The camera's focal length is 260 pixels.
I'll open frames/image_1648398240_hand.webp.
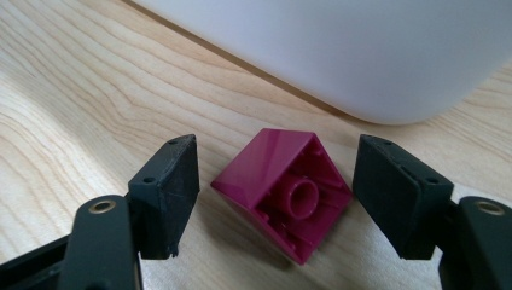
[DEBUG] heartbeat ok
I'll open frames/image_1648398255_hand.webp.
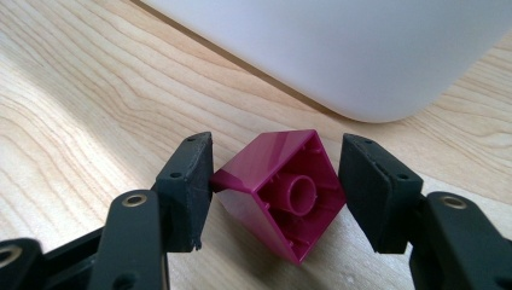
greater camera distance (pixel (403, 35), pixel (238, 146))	pixel (238, 146)
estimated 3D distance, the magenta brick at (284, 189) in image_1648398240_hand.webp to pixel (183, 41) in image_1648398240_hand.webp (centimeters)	11
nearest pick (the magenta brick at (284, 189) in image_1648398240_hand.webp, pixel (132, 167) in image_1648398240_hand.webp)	magenta brick at (284, 189) in image_1648398240_hand.webp
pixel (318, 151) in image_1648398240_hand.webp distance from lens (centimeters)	7
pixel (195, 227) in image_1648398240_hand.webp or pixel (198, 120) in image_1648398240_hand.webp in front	pixel (195, 227) in image_1648398240_hand.webp
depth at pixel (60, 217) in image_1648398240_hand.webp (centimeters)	11
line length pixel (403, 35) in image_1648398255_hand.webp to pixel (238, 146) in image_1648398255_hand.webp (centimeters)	8
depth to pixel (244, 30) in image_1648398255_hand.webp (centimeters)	12
